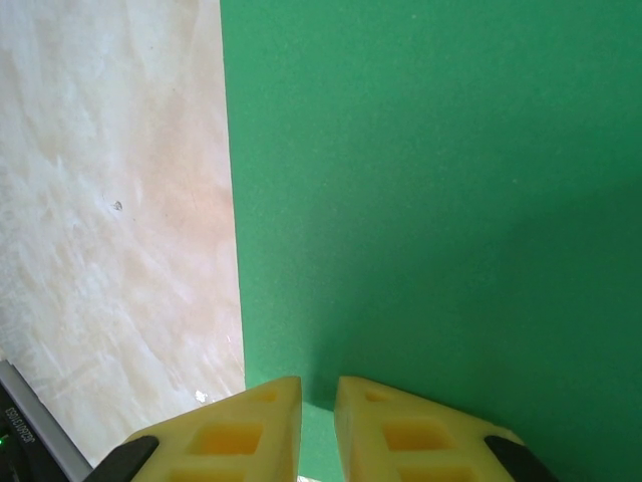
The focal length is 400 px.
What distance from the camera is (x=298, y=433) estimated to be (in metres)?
0.09

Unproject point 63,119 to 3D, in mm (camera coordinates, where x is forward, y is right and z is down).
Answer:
(145, -96, -47)

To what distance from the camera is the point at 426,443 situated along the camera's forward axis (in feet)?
0.23

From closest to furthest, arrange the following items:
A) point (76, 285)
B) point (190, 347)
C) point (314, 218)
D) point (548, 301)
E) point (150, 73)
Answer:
point (548, 301)
point (314, 218)
point (150, 73)
point (190, 347)
point (76, 285)

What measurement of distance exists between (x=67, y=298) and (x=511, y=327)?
0.19 metres

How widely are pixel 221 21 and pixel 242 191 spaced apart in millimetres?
38

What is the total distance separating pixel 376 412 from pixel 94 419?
0.19 metres

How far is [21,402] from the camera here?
27.4cm

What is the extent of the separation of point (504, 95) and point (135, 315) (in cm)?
14.0

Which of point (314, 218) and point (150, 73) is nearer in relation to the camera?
point (314, 218)

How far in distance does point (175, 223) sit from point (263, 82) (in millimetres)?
53

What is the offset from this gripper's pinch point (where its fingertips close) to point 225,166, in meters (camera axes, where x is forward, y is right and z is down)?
(0.005, -0.024, -0.055)

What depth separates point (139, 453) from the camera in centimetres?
5.9

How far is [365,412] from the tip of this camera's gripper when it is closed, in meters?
0.02

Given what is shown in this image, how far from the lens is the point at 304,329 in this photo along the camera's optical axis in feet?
0.31

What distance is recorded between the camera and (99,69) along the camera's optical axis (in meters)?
0.12

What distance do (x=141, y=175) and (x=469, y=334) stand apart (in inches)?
4.10

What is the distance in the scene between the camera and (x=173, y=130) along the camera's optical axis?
0.11m

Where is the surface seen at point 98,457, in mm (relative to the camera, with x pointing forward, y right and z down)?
(215, -123, 117)

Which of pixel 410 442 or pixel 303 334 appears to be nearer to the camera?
pixel 410 442

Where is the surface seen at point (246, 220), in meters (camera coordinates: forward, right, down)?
(0.097, -0.018, -0.006)

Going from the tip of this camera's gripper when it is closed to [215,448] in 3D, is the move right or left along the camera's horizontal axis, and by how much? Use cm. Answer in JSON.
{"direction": "left", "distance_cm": 2.0}

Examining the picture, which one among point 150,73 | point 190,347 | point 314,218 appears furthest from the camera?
point 190,347

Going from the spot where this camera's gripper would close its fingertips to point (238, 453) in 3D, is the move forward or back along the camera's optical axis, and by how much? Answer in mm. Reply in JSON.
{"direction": "back", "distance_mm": 22}

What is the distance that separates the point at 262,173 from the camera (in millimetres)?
90

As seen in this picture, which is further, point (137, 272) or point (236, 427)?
point (137, 272)

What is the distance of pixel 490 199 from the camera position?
0.204 ft
